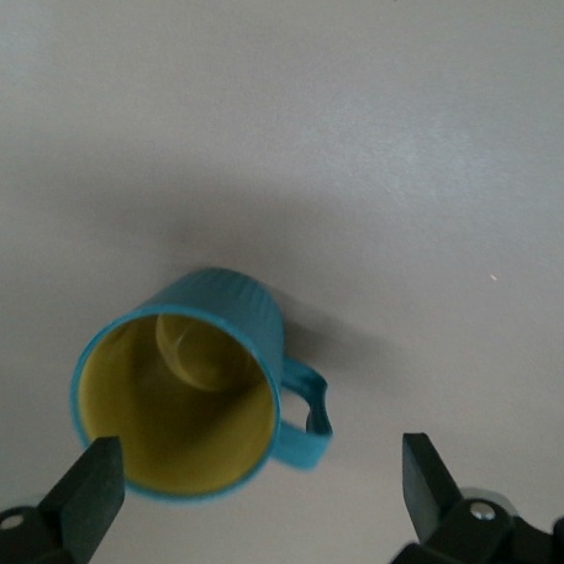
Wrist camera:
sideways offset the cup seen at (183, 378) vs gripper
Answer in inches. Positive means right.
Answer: -2.1
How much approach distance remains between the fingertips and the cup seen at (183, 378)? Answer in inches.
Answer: 4.5
